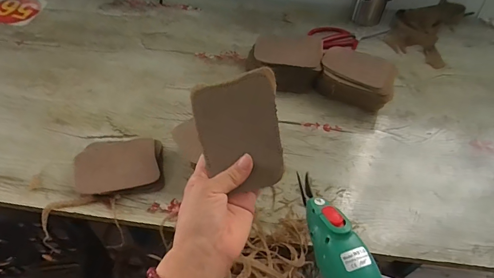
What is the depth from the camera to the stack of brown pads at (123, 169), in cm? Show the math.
Edge pixels: (73, 169), (162, 163)
Actual size across the line of sight ≈ 13.2 cm
Apparent size = √((162 − 73)² + (169 − 163)²) = 89 px
Focal length ≈ 350 px
Distance from the camera = focal length × actual size / apparent size = 350 × 13.2 / 89 = 51.9 cm
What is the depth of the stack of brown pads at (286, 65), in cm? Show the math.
Edge pixels: (245, 68), (321, 68)
Actual size across the line of sight ≈ 14.2 cm
Apparent size = 321 − 245 = 76 px
Distance from the camera = focal length × actual size / apparent size = 350 × 14.2 / 76 = 65.4 cm
